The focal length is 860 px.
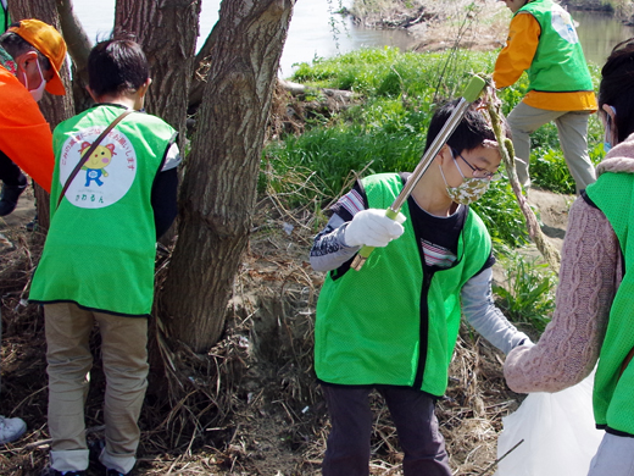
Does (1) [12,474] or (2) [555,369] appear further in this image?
(1) [12,474]

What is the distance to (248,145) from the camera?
135 inches

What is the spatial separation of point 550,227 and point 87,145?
3790 millimetres

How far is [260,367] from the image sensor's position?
12.7ft

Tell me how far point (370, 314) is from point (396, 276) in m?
0.14

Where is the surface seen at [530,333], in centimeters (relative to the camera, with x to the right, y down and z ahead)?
(112, 50, 438)

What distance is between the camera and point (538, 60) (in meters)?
5.39

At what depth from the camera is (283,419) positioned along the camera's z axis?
3737 mm

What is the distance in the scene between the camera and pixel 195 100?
5200 mm

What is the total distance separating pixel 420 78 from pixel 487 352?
17.2ft

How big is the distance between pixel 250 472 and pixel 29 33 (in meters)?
1.87

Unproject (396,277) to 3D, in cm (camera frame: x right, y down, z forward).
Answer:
(24, 12, 253)

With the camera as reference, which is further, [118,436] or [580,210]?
[118,436]

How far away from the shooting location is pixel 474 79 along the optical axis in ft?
7.47

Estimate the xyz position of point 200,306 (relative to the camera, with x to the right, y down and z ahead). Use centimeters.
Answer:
(-46, 28, 366)

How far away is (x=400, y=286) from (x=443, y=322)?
0.62ft

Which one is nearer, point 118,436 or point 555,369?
point 555,369

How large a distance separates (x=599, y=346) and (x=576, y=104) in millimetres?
3884

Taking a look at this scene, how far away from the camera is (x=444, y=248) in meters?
2.52

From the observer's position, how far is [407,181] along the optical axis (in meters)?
2.41

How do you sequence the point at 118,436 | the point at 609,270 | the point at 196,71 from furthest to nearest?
the point at 196,71 → the point at 118,436 → the point at 609,270

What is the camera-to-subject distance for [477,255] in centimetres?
259

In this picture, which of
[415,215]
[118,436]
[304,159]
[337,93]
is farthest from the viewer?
[337,93]
